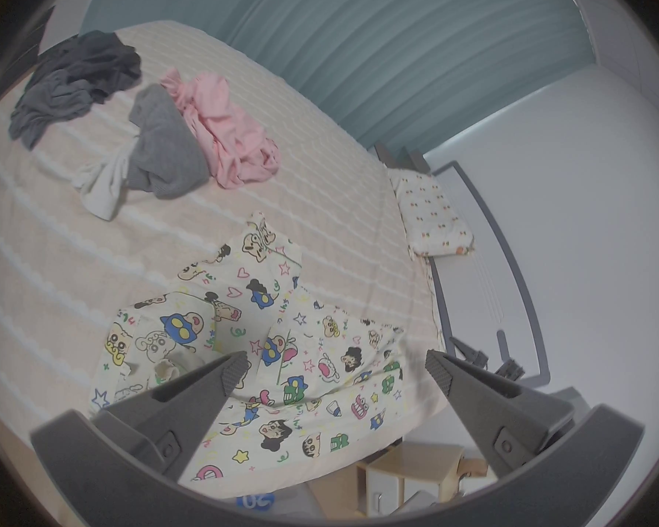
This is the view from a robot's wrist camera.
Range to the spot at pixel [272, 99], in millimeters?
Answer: Estimated at 585 mm.
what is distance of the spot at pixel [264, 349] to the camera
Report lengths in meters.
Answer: Close to 0.276 m.
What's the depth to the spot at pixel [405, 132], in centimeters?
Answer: That's 127.3 cm.
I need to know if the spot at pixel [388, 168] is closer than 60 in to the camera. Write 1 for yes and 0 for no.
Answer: 1
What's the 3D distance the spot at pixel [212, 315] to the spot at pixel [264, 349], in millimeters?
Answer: approx 95 mm
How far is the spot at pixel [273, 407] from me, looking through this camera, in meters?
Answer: About 0.241 m from the camera.
